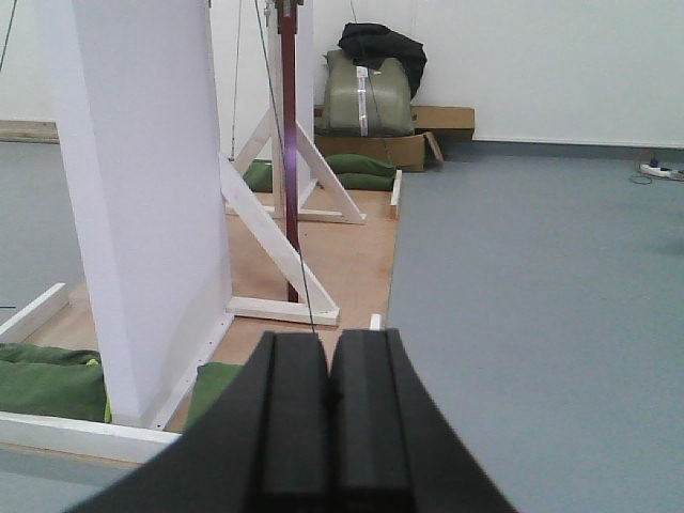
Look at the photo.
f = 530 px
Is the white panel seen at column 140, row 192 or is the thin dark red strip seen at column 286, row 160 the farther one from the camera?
The thin dark red strip, I'd say.

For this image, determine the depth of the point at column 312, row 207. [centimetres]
Around 282.4 cm.

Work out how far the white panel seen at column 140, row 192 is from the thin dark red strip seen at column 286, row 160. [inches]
roughly 22.8 in

